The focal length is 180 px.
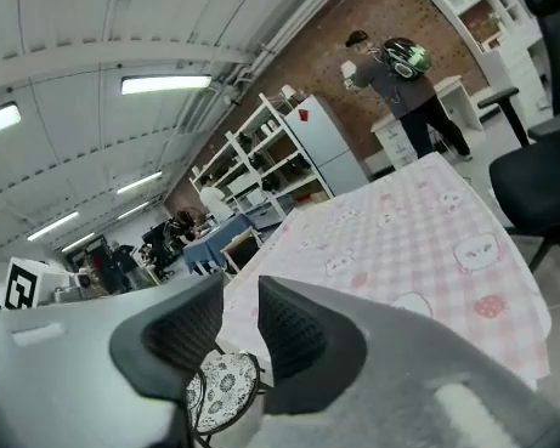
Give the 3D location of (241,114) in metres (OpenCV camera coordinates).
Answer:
(-0.704, -2.135, 3.123)

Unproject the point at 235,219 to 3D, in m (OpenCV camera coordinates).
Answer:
(-0.506, -0.048, 2.051)

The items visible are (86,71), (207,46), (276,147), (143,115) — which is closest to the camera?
(86,71)

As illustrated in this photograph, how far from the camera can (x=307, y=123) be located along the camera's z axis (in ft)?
7.134

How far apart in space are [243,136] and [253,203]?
1.233 metres

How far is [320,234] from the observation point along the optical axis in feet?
2.183

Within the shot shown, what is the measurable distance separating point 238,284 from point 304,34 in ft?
10.665

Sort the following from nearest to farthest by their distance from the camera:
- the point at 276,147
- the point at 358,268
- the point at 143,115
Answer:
the point at 358,268
the point at 143,115
the point at 276,147

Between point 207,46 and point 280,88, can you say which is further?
point 280,88

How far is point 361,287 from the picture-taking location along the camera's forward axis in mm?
367

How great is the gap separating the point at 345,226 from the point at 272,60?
10.211 feet

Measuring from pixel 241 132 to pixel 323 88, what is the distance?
57.90 inches

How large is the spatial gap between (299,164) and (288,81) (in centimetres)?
142.4

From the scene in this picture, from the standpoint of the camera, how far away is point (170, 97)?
2040 millimetres

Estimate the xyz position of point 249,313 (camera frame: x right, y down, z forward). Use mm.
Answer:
(-73, 243, 481)

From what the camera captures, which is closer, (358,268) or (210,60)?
(358,268)

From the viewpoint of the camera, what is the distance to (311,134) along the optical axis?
223.9 centimetres

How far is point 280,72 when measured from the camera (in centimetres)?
237.1

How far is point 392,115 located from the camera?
6.211 feet

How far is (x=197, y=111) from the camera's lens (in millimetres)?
2594

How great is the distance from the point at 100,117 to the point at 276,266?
108.62 inches

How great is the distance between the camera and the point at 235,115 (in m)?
3.194

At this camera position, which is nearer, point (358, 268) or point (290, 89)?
point (358, 268)
